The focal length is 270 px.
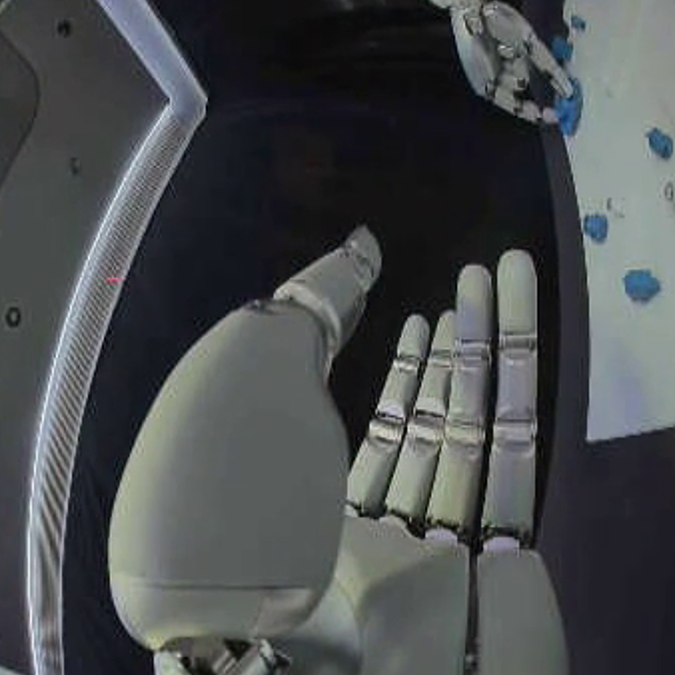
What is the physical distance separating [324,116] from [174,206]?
2.478 feet

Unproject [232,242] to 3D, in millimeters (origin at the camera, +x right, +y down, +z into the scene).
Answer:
(-362, -269, 881)

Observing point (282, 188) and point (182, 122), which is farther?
point (182, 122)

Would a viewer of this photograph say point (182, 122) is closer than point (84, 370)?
No

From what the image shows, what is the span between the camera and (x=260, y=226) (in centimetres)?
87.0

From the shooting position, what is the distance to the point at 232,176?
1021 millimetres

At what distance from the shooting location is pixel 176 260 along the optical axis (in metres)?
0.94

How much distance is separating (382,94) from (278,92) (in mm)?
580

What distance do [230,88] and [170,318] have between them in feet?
4.36

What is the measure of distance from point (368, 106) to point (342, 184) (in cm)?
36.5

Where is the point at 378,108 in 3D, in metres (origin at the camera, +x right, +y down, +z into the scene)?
(0.163, -0.711, 0.909)

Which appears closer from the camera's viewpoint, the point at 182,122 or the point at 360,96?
the point at 360,96

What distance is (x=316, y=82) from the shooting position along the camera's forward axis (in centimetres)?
109.0

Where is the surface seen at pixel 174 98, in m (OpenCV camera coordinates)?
(-0.956, -1.173, 1.214)

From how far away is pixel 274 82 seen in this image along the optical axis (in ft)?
3.99

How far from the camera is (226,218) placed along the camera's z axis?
0.94m

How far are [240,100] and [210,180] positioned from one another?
0.56m

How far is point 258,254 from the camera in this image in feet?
2.72

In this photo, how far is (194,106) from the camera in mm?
1321

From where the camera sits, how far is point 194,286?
0.86 metres

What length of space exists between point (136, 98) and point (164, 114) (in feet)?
0.64
